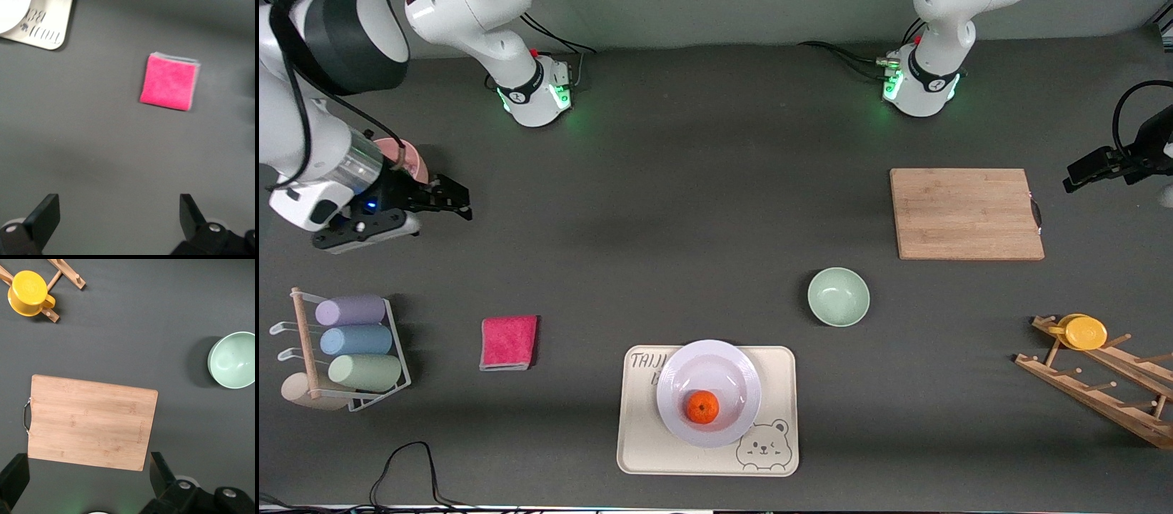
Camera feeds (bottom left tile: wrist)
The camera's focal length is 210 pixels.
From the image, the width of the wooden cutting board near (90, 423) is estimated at 13 inches.
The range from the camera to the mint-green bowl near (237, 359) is 21 inches.
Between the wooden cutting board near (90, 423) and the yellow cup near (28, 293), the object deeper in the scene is the wooden cutting board.
